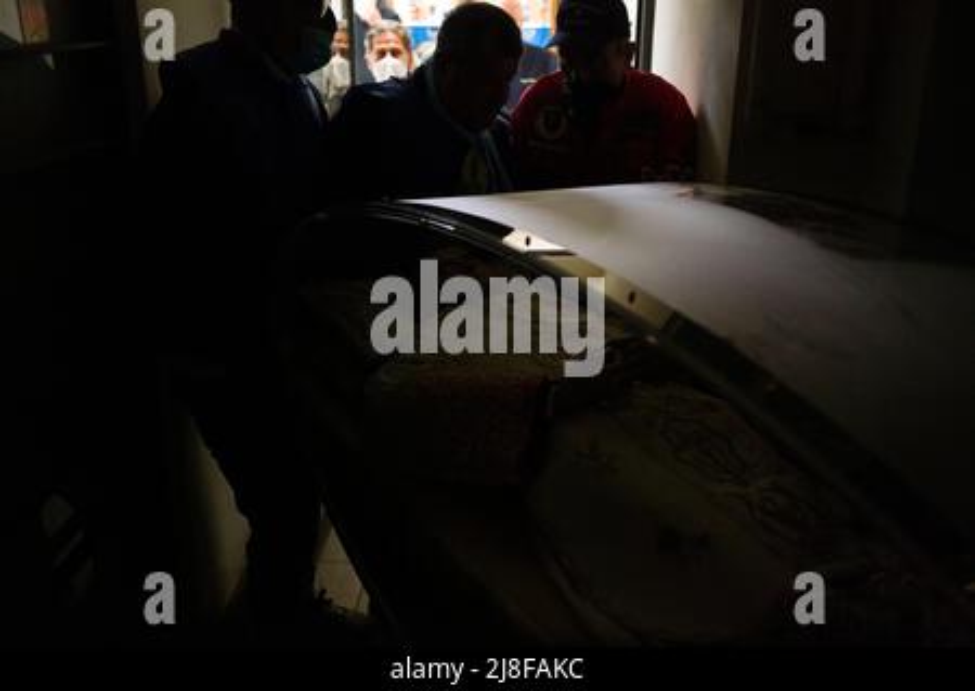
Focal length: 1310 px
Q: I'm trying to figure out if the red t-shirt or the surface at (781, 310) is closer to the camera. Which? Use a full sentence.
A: Looking at the red t-shirt and the surface at (781, 310), the camera sits closer to the surface at (781, 310).
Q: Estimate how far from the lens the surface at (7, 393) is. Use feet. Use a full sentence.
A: The estimated depth of the surface at (7, 393) from the camera is 9.6 feet.
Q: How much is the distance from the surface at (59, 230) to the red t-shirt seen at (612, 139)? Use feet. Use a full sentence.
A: Going straight from the surface at (59, 230) to the red t-shirt seen at (612, 139) covers 4.8 feet.
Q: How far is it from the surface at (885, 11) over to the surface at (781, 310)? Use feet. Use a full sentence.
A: The direct distance between the surface at (885, 11) and the surface at (781, 310) works out to 3.5 feet.
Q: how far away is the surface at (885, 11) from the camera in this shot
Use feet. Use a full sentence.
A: The surface at (885, 11) appears at a camera distance of 9.7 feet.
